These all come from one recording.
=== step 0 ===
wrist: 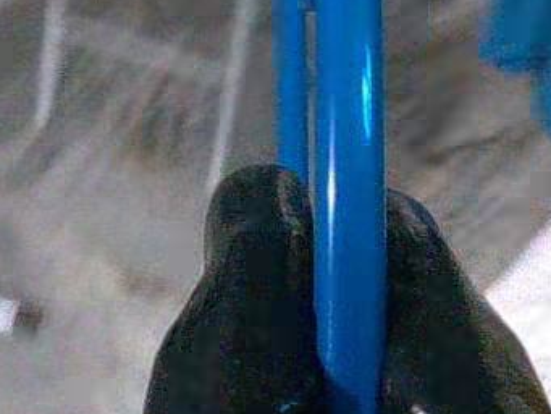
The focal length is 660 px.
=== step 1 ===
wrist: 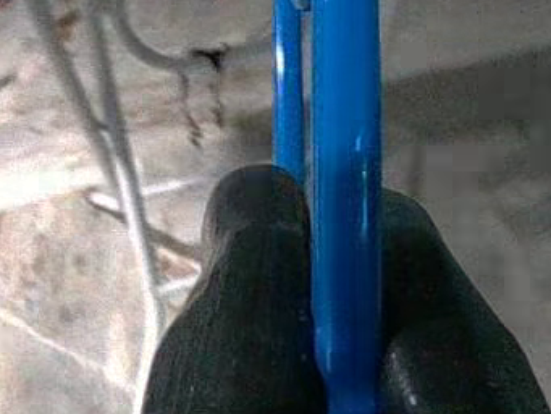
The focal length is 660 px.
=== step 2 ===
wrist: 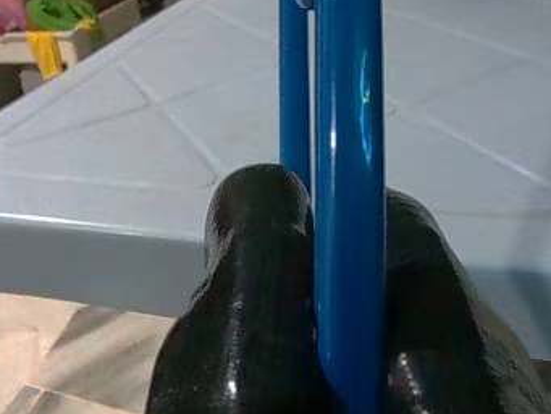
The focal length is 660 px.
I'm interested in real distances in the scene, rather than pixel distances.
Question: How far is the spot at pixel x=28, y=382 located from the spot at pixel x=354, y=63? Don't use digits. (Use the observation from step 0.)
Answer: Ninety-two centimetres

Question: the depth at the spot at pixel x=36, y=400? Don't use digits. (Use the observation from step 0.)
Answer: Eighty-seven centimetres

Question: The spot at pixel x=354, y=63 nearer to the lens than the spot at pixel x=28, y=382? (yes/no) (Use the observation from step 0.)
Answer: Yes

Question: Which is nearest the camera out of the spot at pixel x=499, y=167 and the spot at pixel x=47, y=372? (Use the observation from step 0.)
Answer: The spot at pixel x=47, y=372

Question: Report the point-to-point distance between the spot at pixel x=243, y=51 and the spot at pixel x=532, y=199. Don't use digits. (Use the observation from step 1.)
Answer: Fifty-nine centimetres

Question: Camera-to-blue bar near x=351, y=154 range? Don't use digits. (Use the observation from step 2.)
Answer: Six centimetres

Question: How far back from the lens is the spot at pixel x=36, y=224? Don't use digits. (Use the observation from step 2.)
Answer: Twenty-nine centimetres

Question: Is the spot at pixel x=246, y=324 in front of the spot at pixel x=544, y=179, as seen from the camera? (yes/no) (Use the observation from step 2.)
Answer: Yes

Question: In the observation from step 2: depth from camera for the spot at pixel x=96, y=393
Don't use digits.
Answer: One hundred eighteen centimetres

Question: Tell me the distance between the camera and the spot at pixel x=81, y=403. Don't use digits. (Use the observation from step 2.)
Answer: One hundred sixteen centimetres

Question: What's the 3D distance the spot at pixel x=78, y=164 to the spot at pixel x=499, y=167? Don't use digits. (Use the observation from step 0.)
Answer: Seventy-one centimetres

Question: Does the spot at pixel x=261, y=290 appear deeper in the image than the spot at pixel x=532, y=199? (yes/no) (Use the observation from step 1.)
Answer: No

